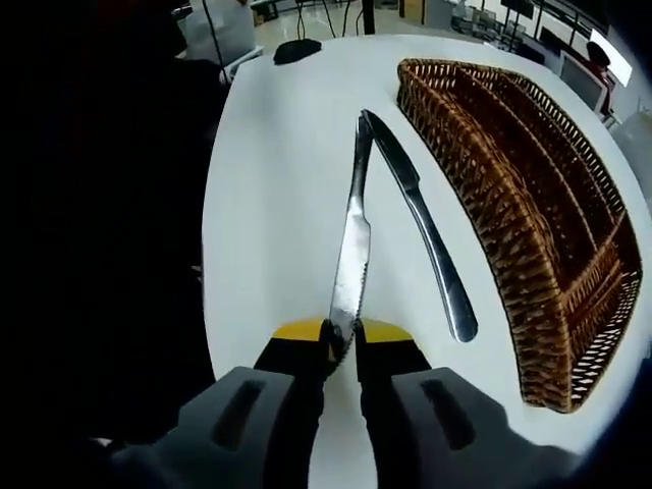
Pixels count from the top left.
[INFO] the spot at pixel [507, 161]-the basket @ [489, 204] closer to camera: basket @ [489, 204]
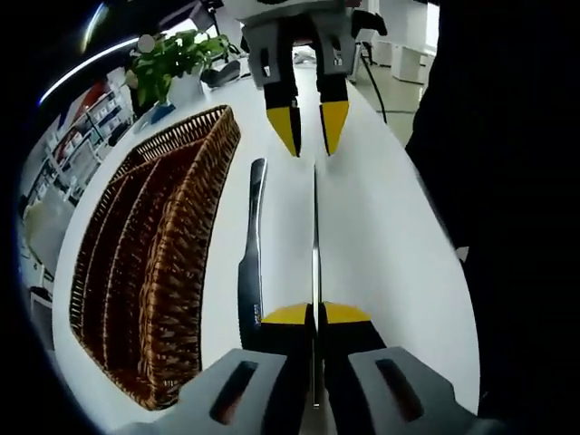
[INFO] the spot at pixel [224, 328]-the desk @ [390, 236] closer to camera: spot at pixel [224, 328]
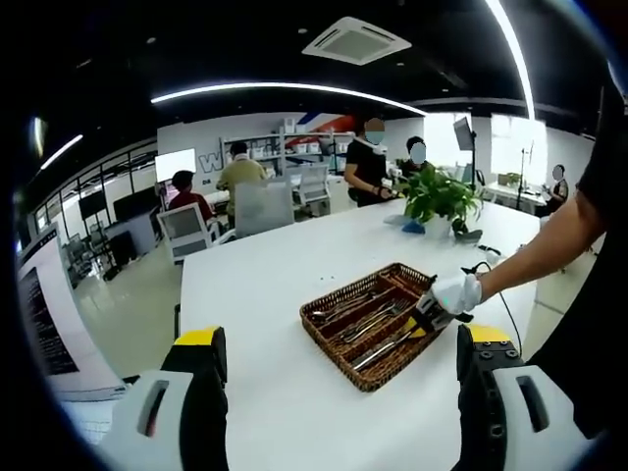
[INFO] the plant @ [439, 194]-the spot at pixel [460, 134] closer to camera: plant @ [439, 194]
